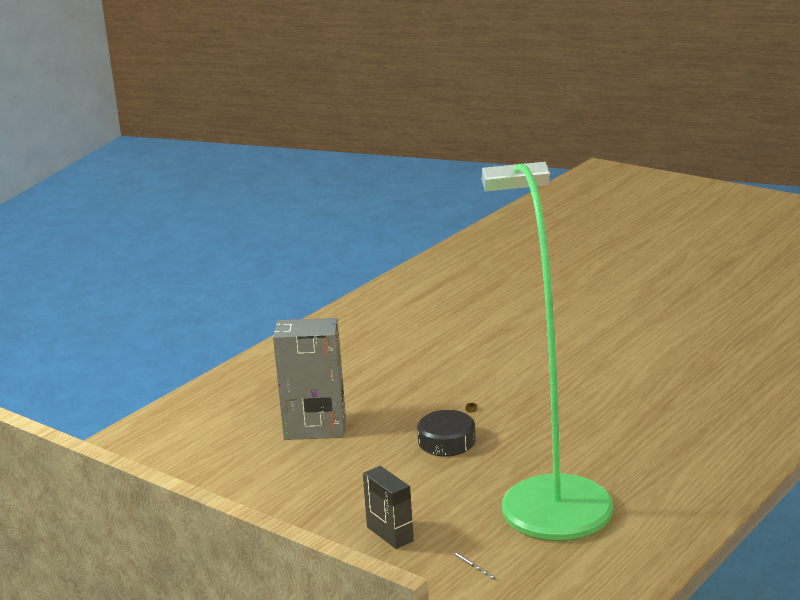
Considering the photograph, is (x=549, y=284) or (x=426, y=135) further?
(x=426, y=135)

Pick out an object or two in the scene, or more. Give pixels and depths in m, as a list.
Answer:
- box (310, 378): 2.122 m

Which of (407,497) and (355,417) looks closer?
(407,497)

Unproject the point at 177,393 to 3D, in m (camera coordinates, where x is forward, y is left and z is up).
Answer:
(2.325, 0.358, -0.151)

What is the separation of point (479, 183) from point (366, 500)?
3.264 m

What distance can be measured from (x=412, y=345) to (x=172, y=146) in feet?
11.312

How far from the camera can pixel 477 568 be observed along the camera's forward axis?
6.011 ft

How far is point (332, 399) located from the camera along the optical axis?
213.6 cm

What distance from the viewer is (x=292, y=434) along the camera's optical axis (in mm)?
2162

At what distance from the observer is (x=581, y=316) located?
250.0cm

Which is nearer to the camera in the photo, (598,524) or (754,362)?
(598,524)

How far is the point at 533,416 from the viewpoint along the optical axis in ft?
7.179

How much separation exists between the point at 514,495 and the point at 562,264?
0.840 meters

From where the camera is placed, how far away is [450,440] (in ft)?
6.824

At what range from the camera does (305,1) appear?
17.390 ft

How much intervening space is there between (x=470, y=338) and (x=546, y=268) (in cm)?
61.8

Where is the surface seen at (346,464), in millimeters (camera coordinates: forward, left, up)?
(2091, 77, -238)

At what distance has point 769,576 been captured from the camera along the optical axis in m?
2.890
